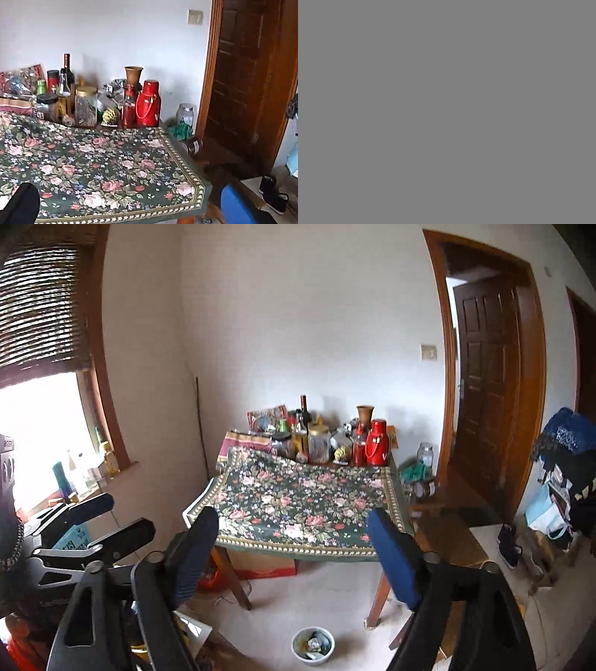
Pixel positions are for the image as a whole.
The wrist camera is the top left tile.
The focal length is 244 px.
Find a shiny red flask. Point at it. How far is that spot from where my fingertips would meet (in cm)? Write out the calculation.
Where the fingertips would meet: pixel (129, 182), depth ≈ 13.1 cm
Shiny red flask: pixel (149, 104), depth ≈ 100.0 cm
Ahead = object depth - fingertip depth = 100.0 - 13.1 = 86.9 cm
Right of the fingertips ≈ 7.9 cm
Down from the fingertips ≈ -9.6 cm
Total distance = sqrt(ahead^2 + right^2 + down^2) = sqrt(86.9^2 + 7.9^2 + (-9.6)^2) = 87.8 cm
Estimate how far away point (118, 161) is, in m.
0.80
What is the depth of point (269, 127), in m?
1.86
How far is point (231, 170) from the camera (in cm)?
203.7
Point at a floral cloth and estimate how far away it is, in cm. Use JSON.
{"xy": [85, 169], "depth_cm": 74.5}
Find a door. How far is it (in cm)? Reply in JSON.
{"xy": [249, 54], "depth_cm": 193.7}
